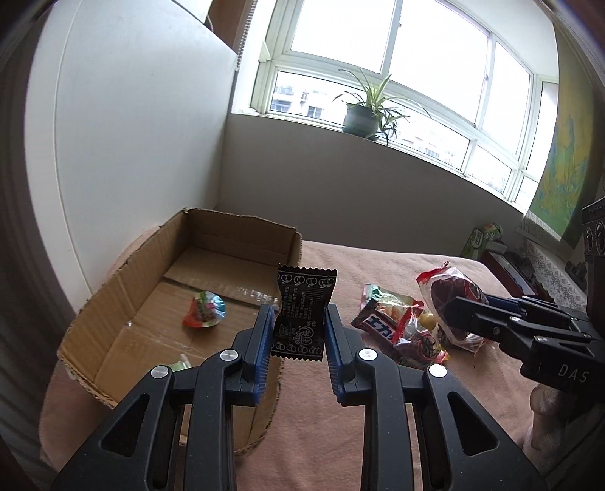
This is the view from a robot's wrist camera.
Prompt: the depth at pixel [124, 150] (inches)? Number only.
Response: 8.4

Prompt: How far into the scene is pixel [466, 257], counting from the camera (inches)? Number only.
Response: 35.7

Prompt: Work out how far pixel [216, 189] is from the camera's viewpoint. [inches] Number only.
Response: 28.5

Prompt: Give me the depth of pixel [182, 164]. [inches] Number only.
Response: 16.4

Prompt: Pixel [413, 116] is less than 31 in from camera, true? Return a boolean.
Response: false

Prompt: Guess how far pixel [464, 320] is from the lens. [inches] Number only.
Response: 4.3

